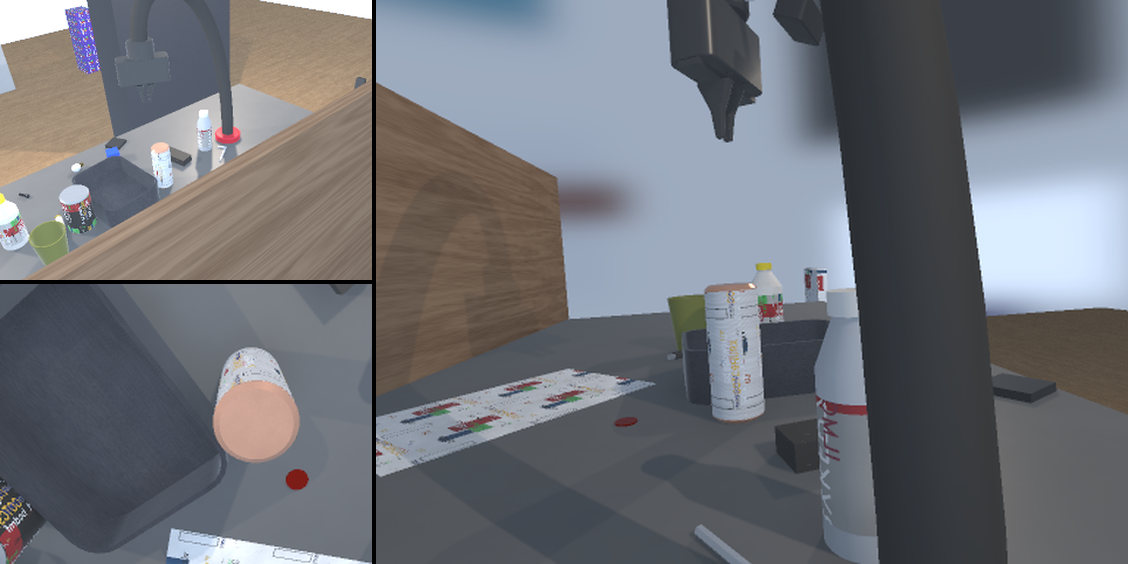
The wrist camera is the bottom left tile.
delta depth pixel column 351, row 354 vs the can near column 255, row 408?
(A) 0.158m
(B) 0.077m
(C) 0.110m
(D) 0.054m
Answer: (C)
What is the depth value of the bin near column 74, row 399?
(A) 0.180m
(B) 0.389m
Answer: (B)
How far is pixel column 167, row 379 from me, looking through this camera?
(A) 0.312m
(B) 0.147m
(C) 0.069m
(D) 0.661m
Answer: (A)
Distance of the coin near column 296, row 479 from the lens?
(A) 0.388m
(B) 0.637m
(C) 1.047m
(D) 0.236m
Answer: (A)
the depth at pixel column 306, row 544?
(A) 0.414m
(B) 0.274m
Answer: (A)
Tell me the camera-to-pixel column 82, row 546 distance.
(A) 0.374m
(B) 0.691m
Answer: (A)
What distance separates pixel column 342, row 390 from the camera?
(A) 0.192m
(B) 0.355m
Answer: (B)
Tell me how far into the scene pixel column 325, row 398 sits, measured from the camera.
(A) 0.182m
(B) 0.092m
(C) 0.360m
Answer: (C)
